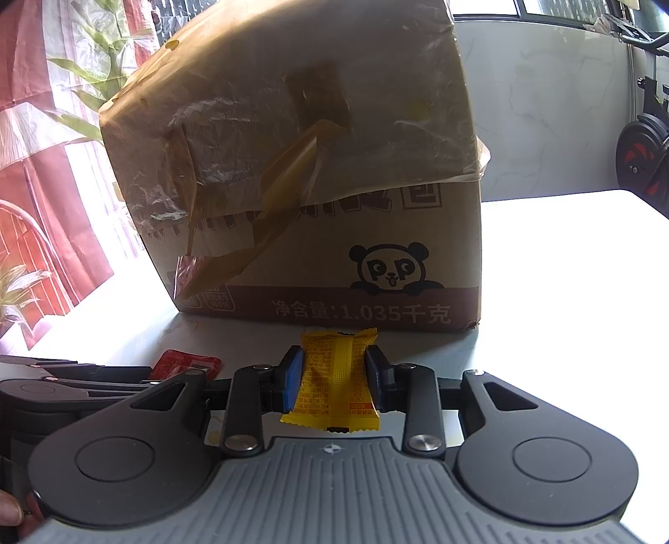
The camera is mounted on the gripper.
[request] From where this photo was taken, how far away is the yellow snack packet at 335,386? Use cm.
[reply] 12.8cm
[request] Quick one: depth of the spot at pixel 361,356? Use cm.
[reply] 13.7cm
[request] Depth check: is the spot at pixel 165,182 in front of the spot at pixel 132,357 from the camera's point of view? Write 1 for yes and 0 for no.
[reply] 1
